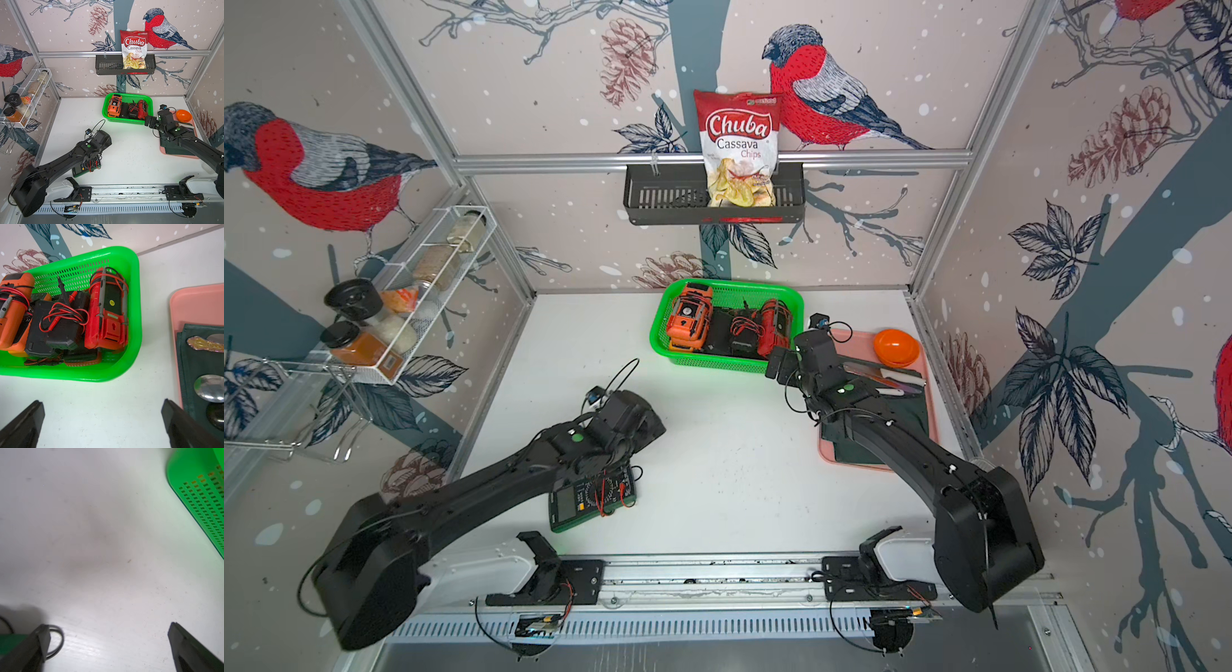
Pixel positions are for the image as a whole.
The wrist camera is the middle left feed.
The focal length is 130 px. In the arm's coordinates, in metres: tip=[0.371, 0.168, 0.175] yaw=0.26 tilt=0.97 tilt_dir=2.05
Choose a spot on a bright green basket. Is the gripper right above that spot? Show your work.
Bright green basket: pixel (57, 374)
Where the gripper would land: (128, 405)
Offset right in the image ~ -0.095 m
Offset up in the image ~ 0.040 m
Image right, in the arm's axes = (cos(yaw), sin(yaw)) = (cos(0.26), sin(0.26)) = (0.966, 0.257)
Image up, in the arm's axes = (-sin(yaw), cos(yaw)) = (-0.257, 0.966)
Move = offset right * image right + offset up * image up = -0.095 * (0.966, 0.257) + 0.040 * (-0.257, 0.966) = (-0.102, 0.014) m
New position = tip + move = (0.371, 0.168) + (-0.102, 0.014) = (0.269, 0.182) m
Length of the move = sqrt((-0.102)**2 + 0.014**2) = 0.103 m
Lined up (within 0.02 m)? 0.103 >= 0.02, so no
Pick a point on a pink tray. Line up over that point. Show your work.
Pink tray: pixel (213, 301)
Where the gripper would land: (128, 405)
Offset right in the image ~ 0.189 m
Offset up in the image ~ 0.177 m
Image right, in the arm's axes = (cos(yaw), sin(yaw)) = (cos(0.26), sin(0.26)) = (0.966, 0.257)
Image up, in the arm's axes = (-sin(yaw), cos(yaw)) = (-0.257, 0.966)
Move = offset right * image right + offset up * image up = 0.189 * (0.966, 0.257) + 0.177 * (-0.257, 0.966) = (0.137, 0.220) m
New position = tip + move = (0.371, 0.168) + (0.137, 0.220) = (0.508, 0.388) m
Length of the move = sqrt(0.137**2 + 0.220**2) = 0.259 m
Lined up before the move (within 0.02 m)? 0.259 >= 0.02, so no
